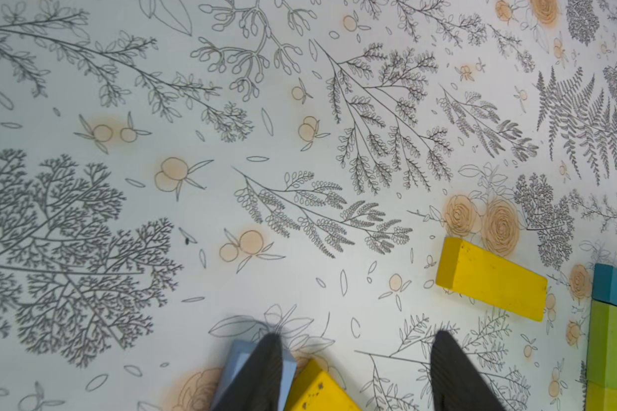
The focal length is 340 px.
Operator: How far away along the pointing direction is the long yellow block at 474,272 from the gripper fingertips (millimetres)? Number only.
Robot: 96
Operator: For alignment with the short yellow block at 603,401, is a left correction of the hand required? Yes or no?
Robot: No.
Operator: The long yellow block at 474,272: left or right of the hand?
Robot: right
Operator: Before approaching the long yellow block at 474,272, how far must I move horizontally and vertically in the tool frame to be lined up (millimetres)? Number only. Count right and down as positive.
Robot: 77, 68
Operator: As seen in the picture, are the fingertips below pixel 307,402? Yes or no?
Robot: No.
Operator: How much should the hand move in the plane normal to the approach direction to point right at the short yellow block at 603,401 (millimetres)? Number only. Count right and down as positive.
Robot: 200, 194
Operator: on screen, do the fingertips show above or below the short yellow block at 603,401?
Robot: Above.
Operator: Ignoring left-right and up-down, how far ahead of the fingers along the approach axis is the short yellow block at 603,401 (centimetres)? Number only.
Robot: 9.3
